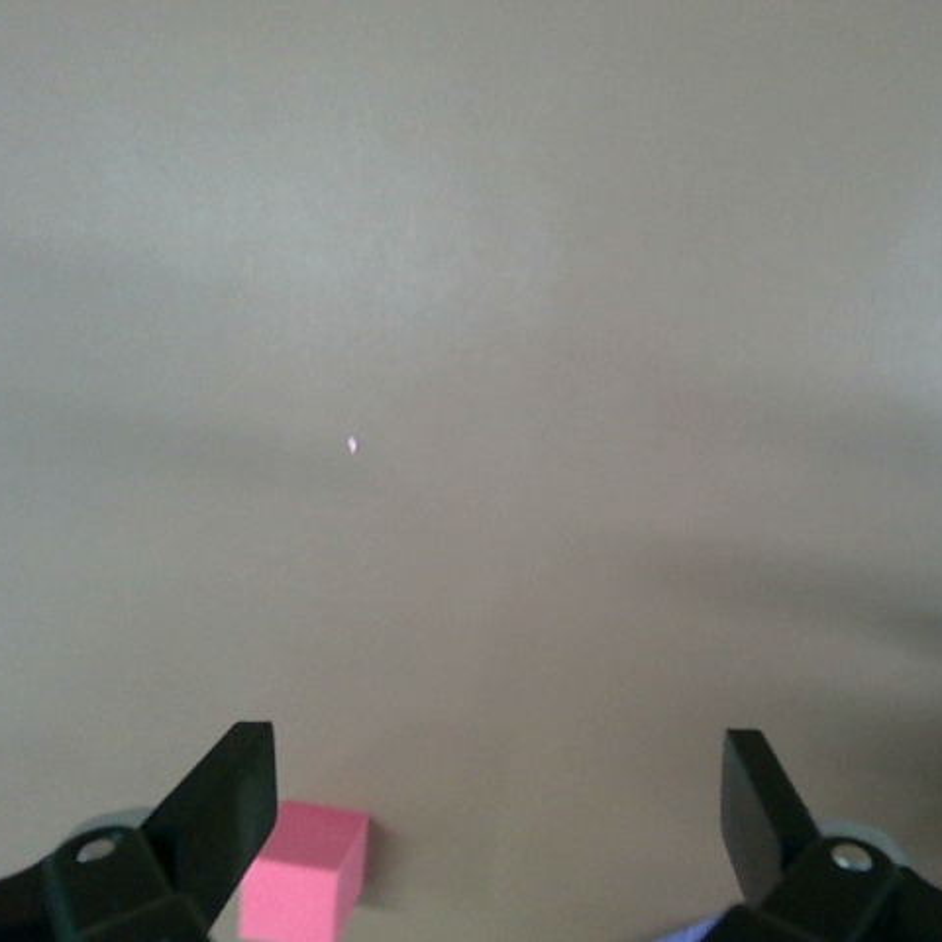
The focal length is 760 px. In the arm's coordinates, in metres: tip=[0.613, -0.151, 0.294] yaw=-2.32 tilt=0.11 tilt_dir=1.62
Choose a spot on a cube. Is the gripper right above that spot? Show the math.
Cube: pixel (303, 882)
Where the gripper would land: (568, 499)
Error right in the picture ≈ -0.163 m
Error up in the picture ≈ -0.230 m
Picture right, in the arm's axes = (cos(yaw), sin(yaw)) = (cos(-2.32), sin(-2.32)) = (-0.681, -0.732)
Picture up, in the arm's axes = (-sin(yaw), cos(yaw)) = (0.732, -0.681)
Move = error right · picture right + error up · picture up = -0.163 · (-0.681, -0.732) + (-0.230) · (0.732, -0.681) = (-0.057, 0.276) m
Target = tip + move = (0.613, -0.151) + (-0.057, 0.276) = (0.556, 0.125) m
Length of the move = √((-0.057)² + 0.276²) = 0.282 m
Lined up (within 0.02 m)? 0.282 ≥ 0.02, so no
